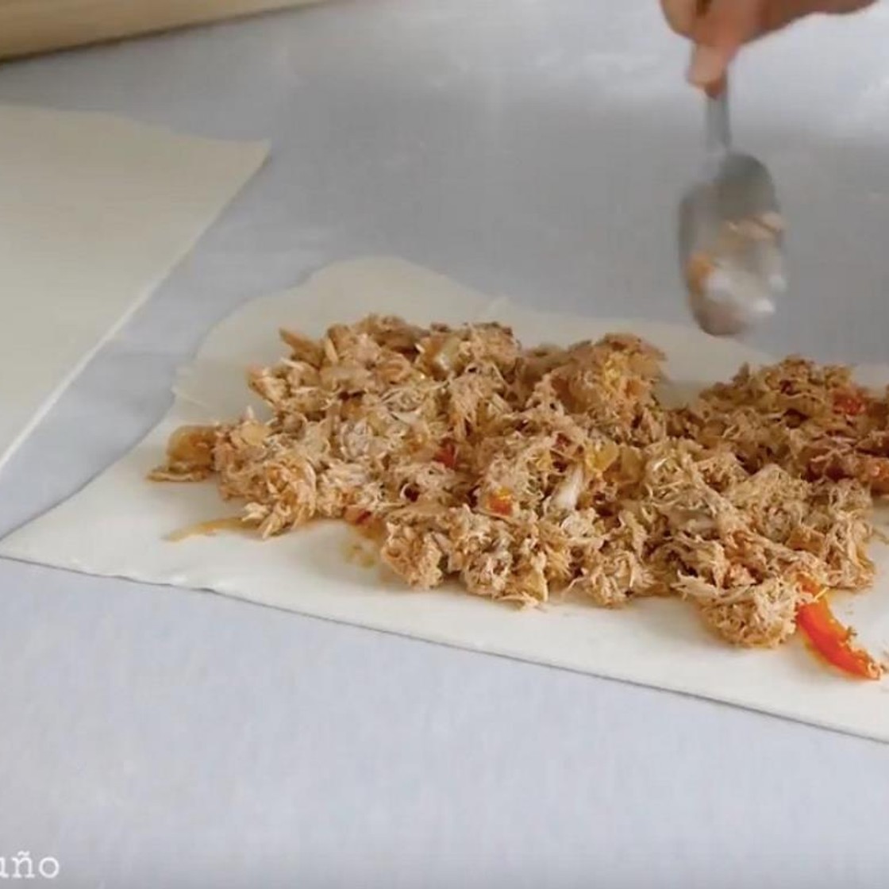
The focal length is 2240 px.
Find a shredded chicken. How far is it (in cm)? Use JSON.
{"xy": [580, 471], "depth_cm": 81.5}
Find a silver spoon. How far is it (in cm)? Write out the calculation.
Location: (730, 234)
Endpoints: (723, 84), (734, 334)
Size in pixels = sqrt((734 - 723)^2 + (334 - 84)^2) = 250 px
Actual size ≈ 9.7 cm
Distance = focal length * actual size / size in pixels = 2240 * 9.7 / 250 = 86.9 cm
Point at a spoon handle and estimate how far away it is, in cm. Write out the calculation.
Location: (719, 121)
Endpoints: (717, 156), (722, 81)
Size in pixels = sqrt((722 - 717)^2 + (156 - 81)^2) = 75 px
Actual size ≈ 3.0 cm
Distance = focal length * actual size / size in pixels = 2240 * 3.0 / 75 = 89.6 cm
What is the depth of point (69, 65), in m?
1.152
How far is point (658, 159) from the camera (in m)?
1.065
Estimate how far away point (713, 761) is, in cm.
74.3
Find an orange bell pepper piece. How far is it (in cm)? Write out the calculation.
Location: (836, 640)
Endpoints: (802, 605), (874, 679)
Size in pixels = sqrt((874 - 802)^2 + (679 - 605)^2) = 103 px
Actual size ≈ 3.5 cm
Distance = focal length * actual size / size in pixels = 2240 * 3.5 / 103 = 76.1 cm
